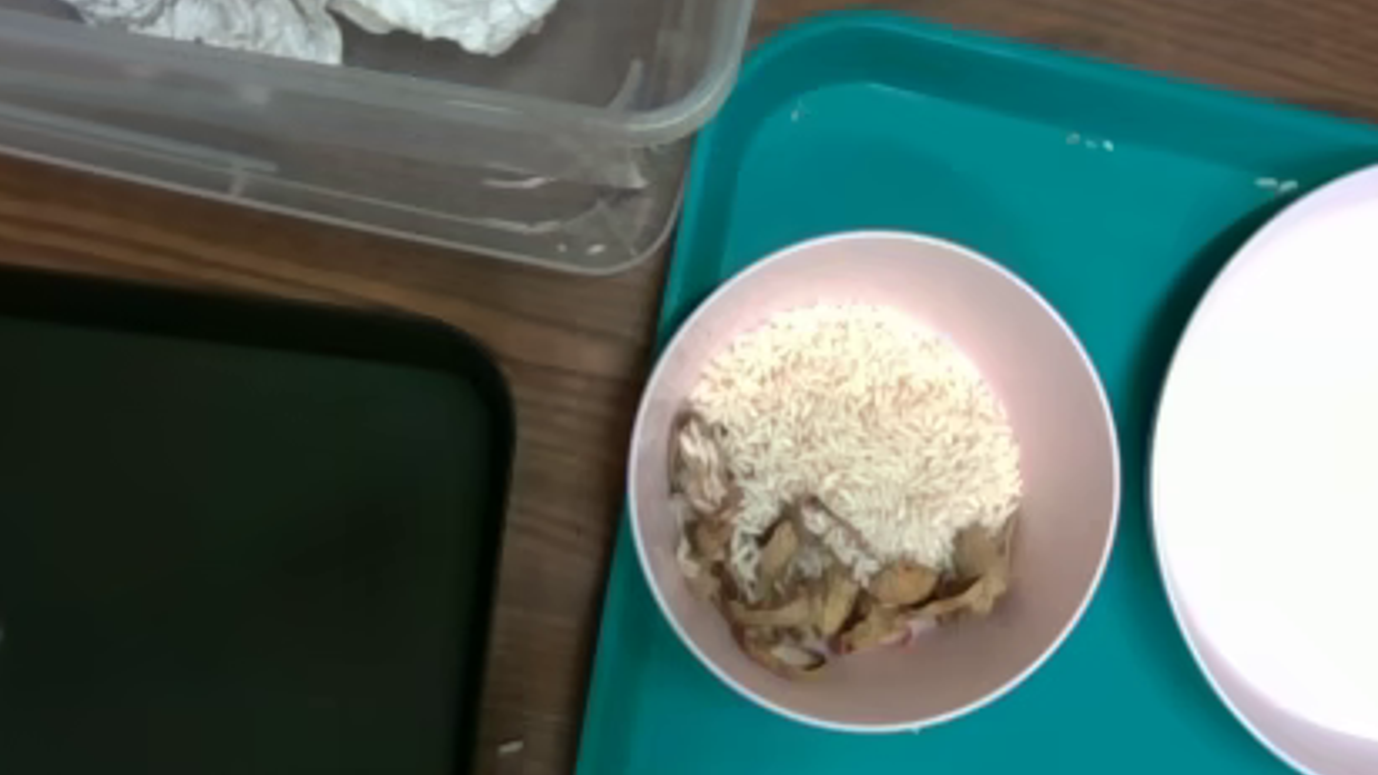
- Measure the width of the bowl located at (883, 689) from the image. I need it in centimeters. Just the number.
= 12.0
- Can you estimate how far the bowl located at (883, 689) is from the teal tray located at (1098, 169) (centimeters)? Just the number.
= 16.3
- What's the range from the camera to the teal tray located at (1098, 169) (centimeters)? Just the number.
= 31.7
- Along the viewing direction, how far away is the bowl located at (883, 689) (centimeters)? Just the number.
= 27.6
